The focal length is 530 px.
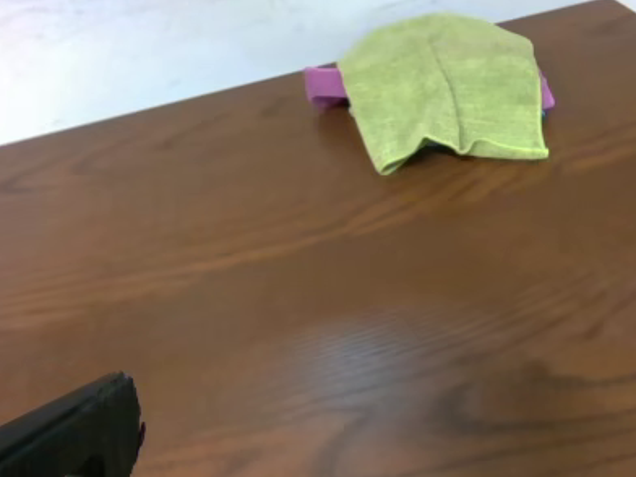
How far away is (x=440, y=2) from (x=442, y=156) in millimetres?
300

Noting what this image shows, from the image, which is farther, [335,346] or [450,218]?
[450,218]

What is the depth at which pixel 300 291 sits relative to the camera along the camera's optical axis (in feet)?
1.57

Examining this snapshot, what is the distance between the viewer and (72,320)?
0.51m

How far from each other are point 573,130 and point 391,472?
414mm

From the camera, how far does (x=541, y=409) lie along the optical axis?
0.35 metres

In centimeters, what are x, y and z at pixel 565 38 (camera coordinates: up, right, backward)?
(28.0, 34.4, -68.7)

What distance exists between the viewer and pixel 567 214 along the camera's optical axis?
46.9 cm

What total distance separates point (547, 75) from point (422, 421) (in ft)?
1.58

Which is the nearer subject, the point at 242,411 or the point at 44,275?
the point at 242,411

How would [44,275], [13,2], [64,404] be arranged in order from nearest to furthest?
[64,404] < [44,275] < [13,2]

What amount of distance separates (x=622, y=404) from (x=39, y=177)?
678 mm

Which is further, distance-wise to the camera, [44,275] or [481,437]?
[44,275]

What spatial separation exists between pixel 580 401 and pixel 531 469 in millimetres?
62

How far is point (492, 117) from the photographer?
21.72 inches

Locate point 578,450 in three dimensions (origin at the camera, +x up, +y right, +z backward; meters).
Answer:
(-0.140, 0.172, -0.328)

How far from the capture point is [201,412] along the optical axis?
416 mm

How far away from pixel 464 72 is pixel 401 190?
0.16 meters

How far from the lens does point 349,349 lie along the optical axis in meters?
0.42

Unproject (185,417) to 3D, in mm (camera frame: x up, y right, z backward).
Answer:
(-135, -98, -416)

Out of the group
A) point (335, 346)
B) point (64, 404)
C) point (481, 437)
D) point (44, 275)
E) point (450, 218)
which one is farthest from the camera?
point (44, 275)

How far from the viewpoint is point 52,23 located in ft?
2.26

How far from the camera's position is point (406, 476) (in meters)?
0.35
